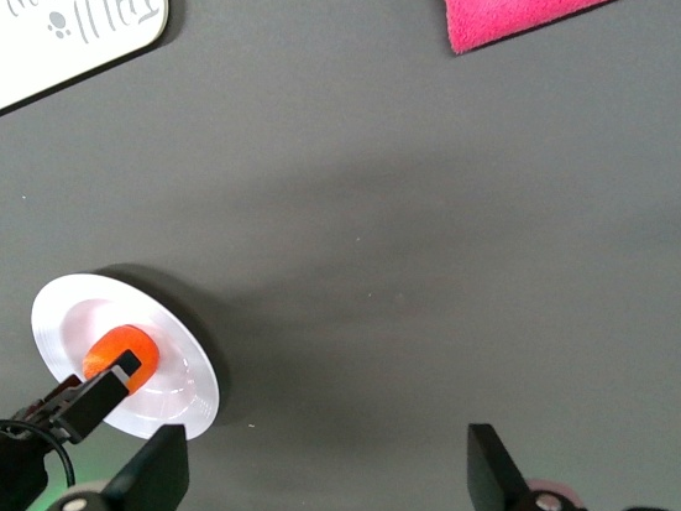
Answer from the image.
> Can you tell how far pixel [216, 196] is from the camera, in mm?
410 mm
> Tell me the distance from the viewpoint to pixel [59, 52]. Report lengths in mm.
386 mm
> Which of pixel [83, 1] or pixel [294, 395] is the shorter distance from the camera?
Pixel [83, 1]
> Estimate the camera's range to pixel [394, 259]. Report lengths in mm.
389 mm
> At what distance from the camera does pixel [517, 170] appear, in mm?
330 mm
